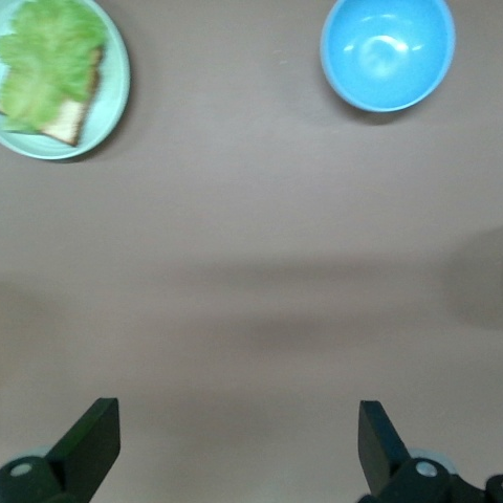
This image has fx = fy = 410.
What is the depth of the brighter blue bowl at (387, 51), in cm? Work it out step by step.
Physical span: about 13.8 cm
Opposite edges: (321, 56), (453, 56)
Span in the image = 453 - 321 = 132 px
Depth = focal length * physical span / span in the image = 410 * 13.8 / 132 = 42.9 cm
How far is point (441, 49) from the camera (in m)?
0.431
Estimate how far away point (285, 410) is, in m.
0.557
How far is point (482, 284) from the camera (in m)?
0.508
